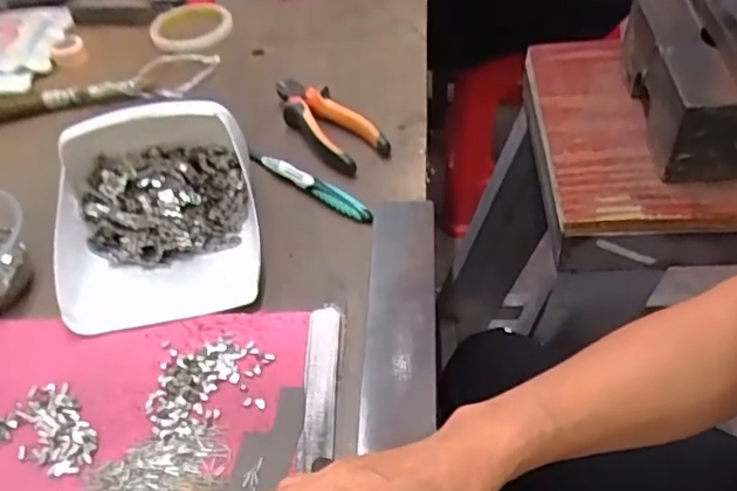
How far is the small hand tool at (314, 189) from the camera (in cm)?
56.7
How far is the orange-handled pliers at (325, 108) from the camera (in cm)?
61.6
